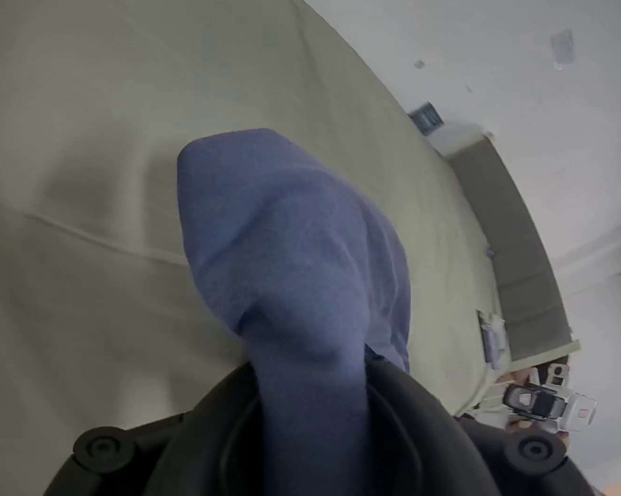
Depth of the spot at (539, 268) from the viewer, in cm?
Roughly 86cm.

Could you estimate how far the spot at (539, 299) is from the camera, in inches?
It's 32in away.

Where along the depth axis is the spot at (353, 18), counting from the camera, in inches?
It's 30in away.

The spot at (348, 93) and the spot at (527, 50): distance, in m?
That's roughly 1.17m.

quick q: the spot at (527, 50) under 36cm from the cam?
Nope

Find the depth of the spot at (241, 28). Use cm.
About 25cm from the camera.

